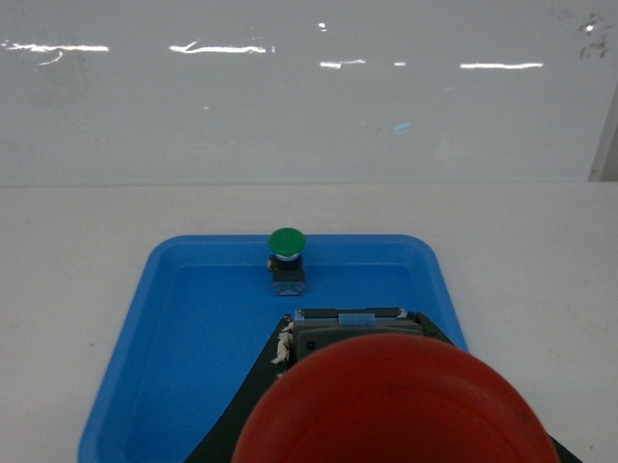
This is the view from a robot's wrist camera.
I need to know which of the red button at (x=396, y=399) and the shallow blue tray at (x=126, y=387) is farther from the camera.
My answer is the shallow blue tray.
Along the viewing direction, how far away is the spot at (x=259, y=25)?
Looks like 50.9 cm.
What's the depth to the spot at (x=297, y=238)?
The camera is 39.4 cm from the spot at (x=297, y=238).
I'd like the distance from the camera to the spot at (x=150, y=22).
The depth is 50.1 cm.
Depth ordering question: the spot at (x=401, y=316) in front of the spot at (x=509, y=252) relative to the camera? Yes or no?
Yes
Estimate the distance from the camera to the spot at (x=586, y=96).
Roughly 59.0 cm.
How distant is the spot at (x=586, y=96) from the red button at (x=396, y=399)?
Approximately 70.4 cm.
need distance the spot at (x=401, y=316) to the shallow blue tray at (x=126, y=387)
Roughly 32.7 cm.
